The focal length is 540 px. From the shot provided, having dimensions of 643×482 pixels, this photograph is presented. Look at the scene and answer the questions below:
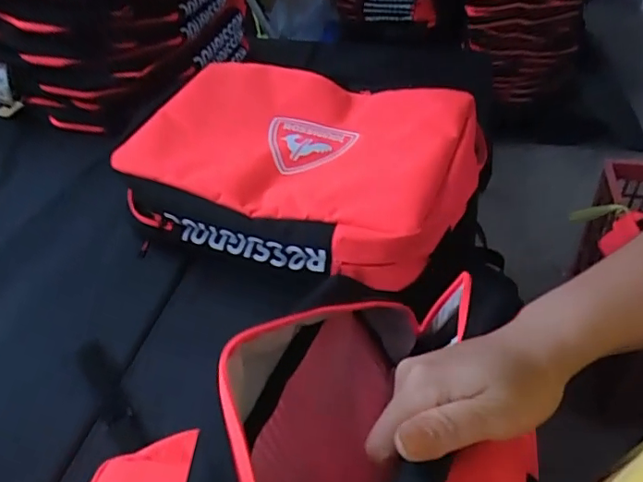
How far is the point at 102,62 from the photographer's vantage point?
0.979 m

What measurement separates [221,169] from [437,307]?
39.0 cm

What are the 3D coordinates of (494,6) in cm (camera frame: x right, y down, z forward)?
(66.1, -89.3, 207.5)

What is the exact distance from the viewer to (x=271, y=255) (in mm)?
765

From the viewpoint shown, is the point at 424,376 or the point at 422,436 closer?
the point at 422,436

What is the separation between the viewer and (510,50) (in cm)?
213.1

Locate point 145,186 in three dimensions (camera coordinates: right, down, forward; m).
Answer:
(-0.245, -0.075, 0.756)

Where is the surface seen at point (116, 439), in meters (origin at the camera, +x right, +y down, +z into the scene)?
(-0.229, 0.221, 0.608)

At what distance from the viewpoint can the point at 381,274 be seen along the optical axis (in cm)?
71.4

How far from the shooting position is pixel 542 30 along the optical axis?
2.135m

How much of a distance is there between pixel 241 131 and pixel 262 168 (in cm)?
8.7

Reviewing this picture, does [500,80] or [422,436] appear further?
[500,80]

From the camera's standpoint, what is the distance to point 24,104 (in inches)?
45.02

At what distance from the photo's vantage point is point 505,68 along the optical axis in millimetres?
2169

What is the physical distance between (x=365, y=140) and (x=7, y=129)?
2.477 feet

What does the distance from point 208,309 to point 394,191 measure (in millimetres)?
303

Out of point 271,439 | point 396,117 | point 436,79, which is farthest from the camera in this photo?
point 436,79

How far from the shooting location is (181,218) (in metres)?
0.741

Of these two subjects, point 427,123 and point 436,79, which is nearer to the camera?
point 427,123

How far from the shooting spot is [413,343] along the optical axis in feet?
1.653

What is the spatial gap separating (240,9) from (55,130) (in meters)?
0.499

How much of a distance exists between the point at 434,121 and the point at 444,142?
0.120ft

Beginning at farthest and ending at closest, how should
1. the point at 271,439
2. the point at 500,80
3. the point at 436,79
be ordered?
the point at 500,80
the point at 436,79
the point at 271,439
